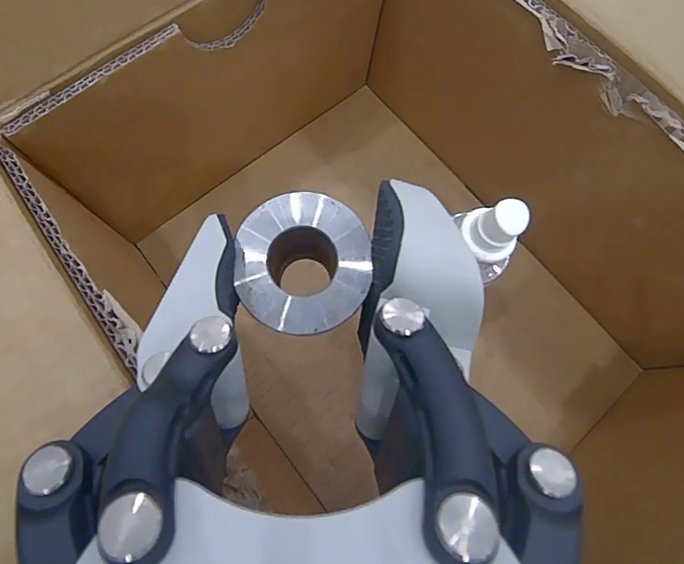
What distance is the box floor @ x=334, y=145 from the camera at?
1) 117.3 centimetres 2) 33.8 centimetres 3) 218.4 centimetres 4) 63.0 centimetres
2
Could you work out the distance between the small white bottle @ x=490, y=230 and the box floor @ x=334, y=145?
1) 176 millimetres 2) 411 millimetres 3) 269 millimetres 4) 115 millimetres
1
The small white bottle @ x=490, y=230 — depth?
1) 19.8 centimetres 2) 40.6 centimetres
1
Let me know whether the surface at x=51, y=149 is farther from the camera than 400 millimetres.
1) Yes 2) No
2
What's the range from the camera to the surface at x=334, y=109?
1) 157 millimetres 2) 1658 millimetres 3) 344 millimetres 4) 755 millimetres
3
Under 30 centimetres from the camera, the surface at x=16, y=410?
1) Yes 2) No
1
